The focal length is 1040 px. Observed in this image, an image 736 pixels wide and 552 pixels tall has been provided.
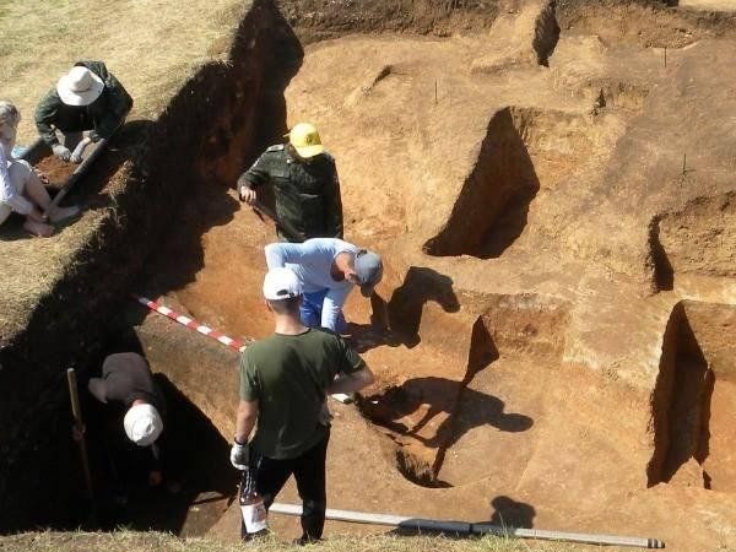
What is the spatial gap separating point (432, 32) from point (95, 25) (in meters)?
4.28

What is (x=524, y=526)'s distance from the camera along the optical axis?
7433 millimetres

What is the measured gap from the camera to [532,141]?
1132 cm

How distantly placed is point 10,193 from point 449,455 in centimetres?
413

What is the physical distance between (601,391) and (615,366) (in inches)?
10.1

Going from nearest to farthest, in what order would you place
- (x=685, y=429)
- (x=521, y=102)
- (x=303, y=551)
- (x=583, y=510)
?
(x=303, y=551) → (x=583, y=510) → (x=685, y=429) → (x=521, y=102)

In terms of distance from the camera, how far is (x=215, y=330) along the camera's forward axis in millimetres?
8948

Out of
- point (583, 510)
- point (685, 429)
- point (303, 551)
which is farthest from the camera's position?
point (685, 429)

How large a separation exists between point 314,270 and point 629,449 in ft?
9.47

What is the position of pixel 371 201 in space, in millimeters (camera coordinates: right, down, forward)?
(42, -817, 11337)

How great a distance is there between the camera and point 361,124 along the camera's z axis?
11.7m

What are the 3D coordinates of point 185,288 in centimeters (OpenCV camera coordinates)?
(-162, 10, 954)

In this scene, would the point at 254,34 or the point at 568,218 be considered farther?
the point at 254,34

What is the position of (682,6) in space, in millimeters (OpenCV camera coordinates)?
(3796, -3241, 11995)

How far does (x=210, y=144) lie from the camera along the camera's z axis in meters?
11.4

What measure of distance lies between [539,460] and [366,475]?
1417 mm

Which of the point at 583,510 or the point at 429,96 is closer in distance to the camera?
the point at 583,510

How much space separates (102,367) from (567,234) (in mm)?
4275

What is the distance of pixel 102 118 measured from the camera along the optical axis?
9774 mm

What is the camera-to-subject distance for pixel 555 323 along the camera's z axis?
29.8 ft

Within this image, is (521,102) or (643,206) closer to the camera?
(643,206)

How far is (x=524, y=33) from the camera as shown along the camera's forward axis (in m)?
12.3

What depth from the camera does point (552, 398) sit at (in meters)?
8.89
